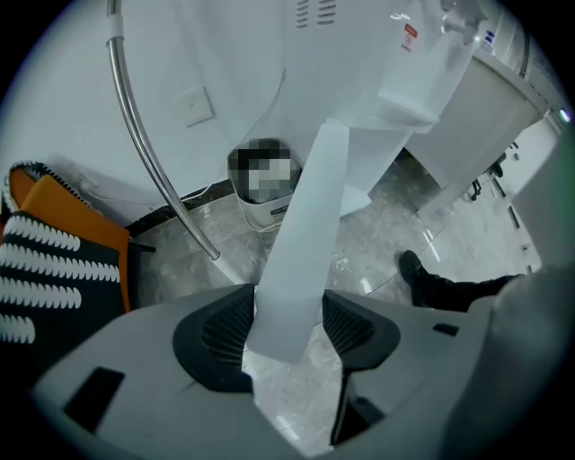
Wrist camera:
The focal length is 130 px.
**Question:** I'd like the distance from the camera to the spot at (x=285, y=189). Answer in inches. Digits only.
**Answer:** 14.6

**Question:** Could you figure out which of the door @ (x=301, y=234) and the spot at (x=386, y=266) is farther away?
**Answer:** spot at (x=386, y=266)

**Question:** depth from camera for the spot at (x=368, y=288)
Answer in inches. Digits only.
**Answer:** 17.2

**Question:** Depth estimate for the spot at (x=321, y=214), please. Answer in inches. Digits only.
**Answer:** 4.3

**Question:** Check which of the spot at (x=349, y=252) and the spot at (x=345, y=113) is farther from the camera.
**Answer:** spot at (x=349, y=252)

**Question:** How far off is the spot at (x=316, y=249) from whoever took this picture in inches? Digits only.
**Answer:** 4.0

